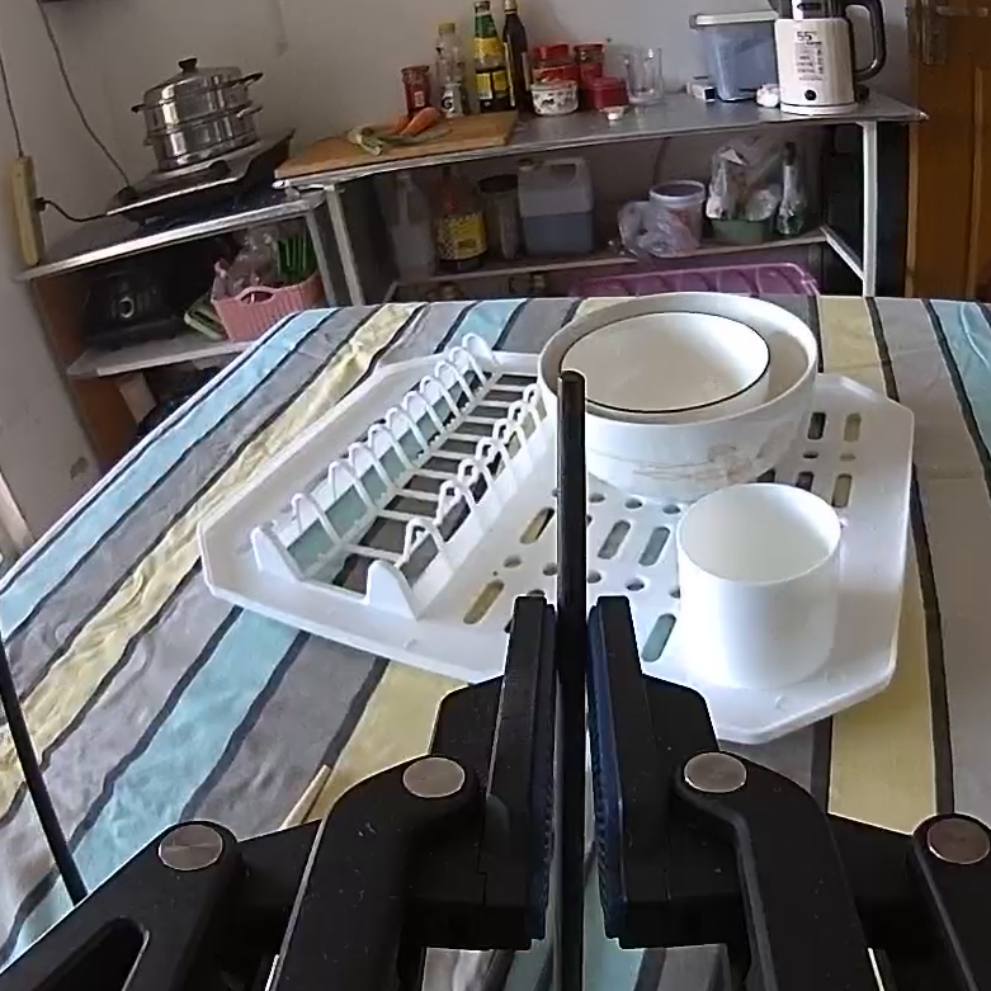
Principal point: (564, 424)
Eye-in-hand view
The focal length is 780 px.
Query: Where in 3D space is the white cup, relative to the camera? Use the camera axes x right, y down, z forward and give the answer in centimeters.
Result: (8.4, 5.2, 32.0)
